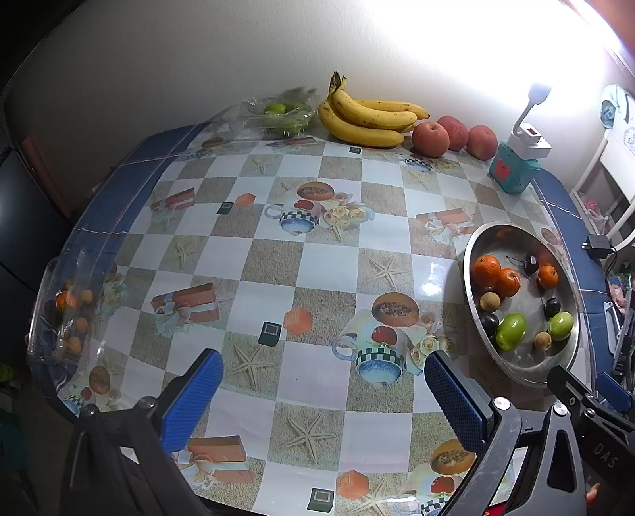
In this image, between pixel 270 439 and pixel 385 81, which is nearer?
pixel 270 439

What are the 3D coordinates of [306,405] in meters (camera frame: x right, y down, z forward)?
(-0.014, 0.120, 0.209)

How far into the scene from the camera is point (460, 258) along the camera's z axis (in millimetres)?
287

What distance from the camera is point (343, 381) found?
220 mm

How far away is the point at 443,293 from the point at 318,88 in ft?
1.652

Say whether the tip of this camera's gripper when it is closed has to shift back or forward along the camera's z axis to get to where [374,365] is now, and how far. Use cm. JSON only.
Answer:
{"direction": "forward", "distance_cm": 9.6}

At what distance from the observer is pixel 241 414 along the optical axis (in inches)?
7.99

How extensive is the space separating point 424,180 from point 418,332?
25.8 cm

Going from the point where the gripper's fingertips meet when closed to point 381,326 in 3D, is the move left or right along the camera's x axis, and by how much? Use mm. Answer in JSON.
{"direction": "right", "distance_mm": 63}

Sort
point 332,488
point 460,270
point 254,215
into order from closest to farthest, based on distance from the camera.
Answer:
point 332,488 < point 460,270 < point 254,215

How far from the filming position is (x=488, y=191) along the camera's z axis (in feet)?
1.157

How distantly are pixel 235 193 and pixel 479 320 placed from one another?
14.61 inches

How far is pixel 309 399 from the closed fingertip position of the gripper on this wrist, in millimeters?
114

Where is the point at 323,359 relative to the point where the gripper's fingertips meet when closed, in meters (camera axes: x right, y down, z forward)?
(0.002, 0.044, 0.100)

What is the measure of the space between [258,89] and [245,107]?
61 millimetres

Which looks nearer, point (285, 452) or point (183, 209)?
point (285, 452)

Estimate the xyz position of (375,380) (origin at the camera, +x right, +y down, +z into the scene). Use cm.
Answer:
(5.3, 9.9, 22.0)

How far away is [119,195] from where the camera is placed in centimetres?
37.8

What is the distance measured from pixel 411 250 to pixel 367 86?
1.325ft

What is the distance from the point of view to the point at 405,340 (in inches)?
9.41

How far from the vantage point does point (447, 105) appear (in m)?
0.396

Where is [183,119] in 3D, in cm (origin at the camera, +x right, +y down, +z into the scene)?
(-38.3, -44.4, 49.0)

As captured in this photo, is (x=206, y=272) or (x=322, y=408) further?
(x=206, y=272)

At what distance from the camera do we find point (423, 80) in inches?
14.39

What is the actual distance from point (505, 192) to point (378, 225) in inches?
12.13

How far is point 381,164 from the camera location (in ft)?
1.219

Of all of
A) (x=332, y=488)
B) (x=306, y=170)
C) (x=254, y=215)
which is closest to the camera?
(x=332, y=488)
